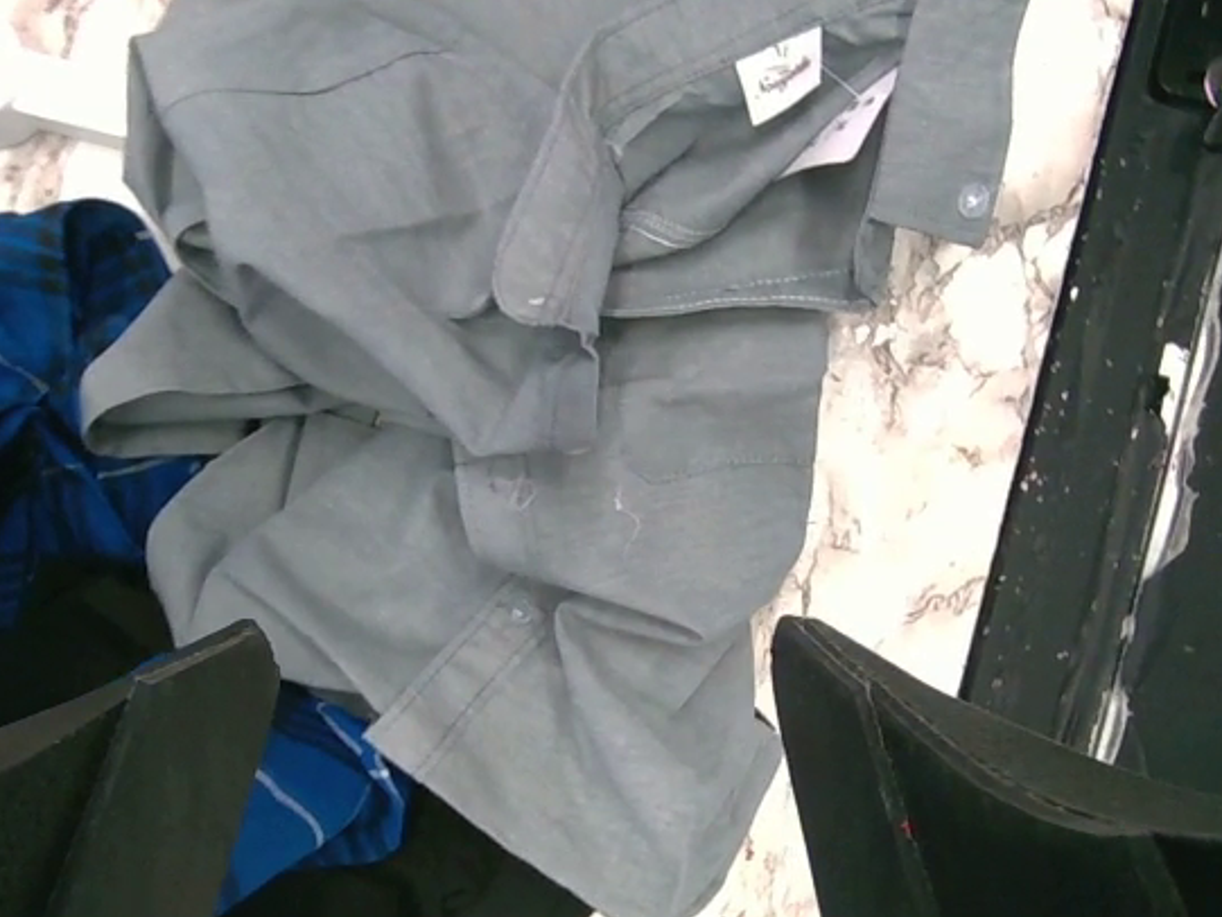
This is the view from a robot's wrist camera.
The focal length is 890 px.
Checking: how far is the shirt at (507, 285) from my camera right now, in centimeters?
Estimated at 29.6 cm.

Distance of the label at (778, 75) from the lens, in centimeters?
Roughly 32.1 cm.

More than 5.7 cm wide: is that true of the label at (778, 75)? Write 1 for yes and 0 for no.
0

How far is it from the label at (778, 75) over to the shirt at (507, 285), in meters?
That's roughly 0.131 m.

